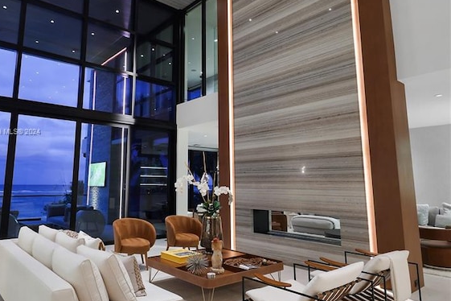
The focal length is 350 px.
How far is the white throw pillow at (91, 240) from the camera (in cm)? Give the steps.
Edge pixels: (78, 236), (105, 247)
Actual size ≈ 26.4 cm
Size in pixels = √((105 − 78)² + (247 − 236)²) = 29 px
Depth = focal length × actual size / size in pixels = 350 × 26.4 / 29 = 318.6 cm
